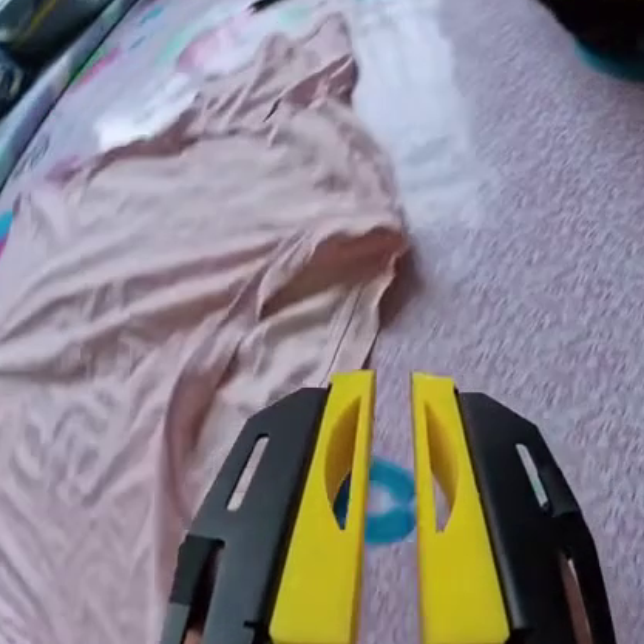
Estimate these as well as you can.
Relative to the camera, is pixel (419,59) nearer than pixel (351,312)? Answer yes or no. no
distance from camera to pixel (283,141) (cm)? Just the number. 47.0
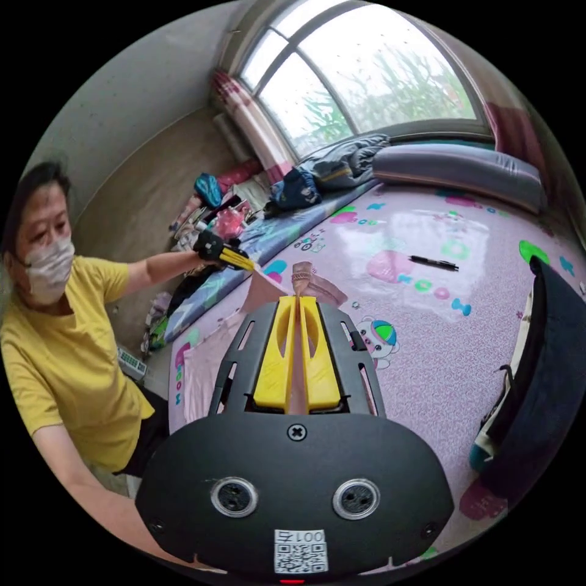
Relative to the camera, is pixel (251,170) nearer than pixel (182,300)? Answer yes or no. no
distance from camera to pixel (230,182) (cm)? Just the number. 270.7
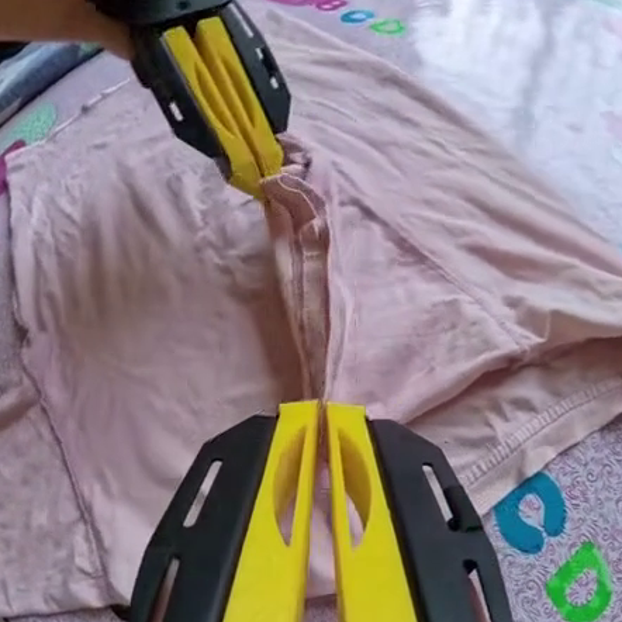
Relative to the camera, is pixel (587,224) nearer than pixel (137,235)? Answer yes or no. yes
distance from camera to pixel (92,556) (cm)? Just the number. 26.1
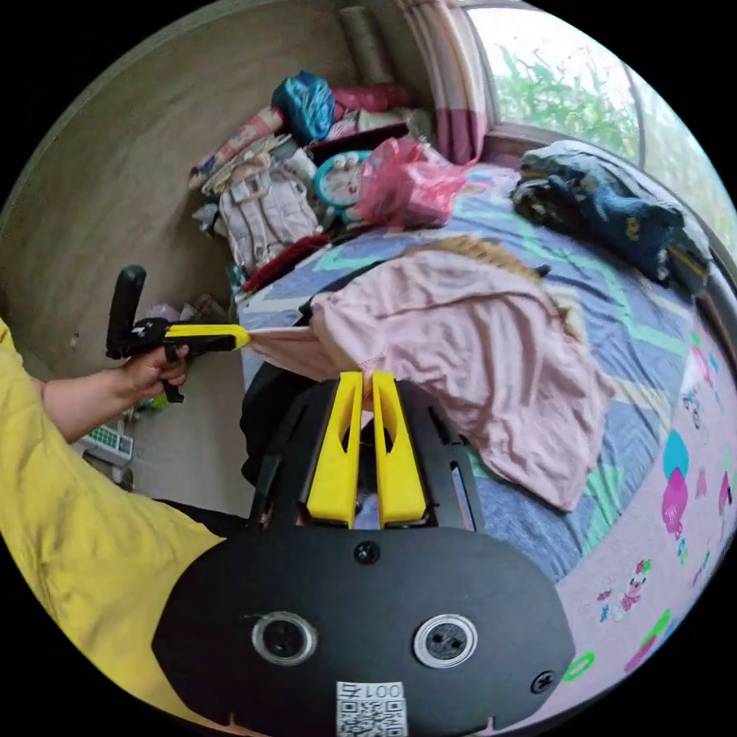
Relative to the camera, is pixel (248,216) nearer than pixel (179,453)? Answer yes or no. yes
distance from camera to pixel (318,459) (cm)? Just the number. 7.2
